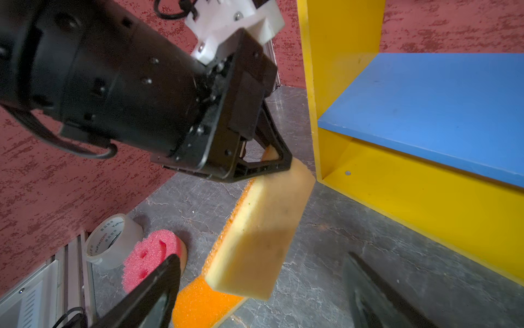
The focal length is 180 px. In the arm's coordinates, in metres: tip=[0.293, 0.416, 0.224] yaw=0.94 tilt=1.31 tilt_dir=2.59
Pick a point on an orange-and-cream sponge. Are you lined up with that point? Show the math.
Orange-and-cream sponge: at (259, 227)
Where the gripper would land, going straight down: below the picture
Offset right in the picture ≈ -0.007 m
Offset up in the picture ≈ 0.037 m
Picture right, in the arm's axes = (cos(yaw), sin(yaw)) = (cos(0.94), sin(0.94)) = (0.590, 0.808)
Picture up, in the arm's axes = (-sin(yaw), cos(yaw)) = (-0.808, 0.590)
Move = offset right · picture right + offset up · picture up = -0.007 · (0.590, 0.808) + 0.037 · (-0.808, 0.590) = (-0.034, 0.016) m
New position = tip + move = (0.293, 0.416) + (-0.034, 0.016) = (0.259, 0.432) m
Distance to move = √((-0.034)² + 0.016²) = 0.038 m
Lined up (within 0.02 m)? 0.038 ≥ 0.02, so no
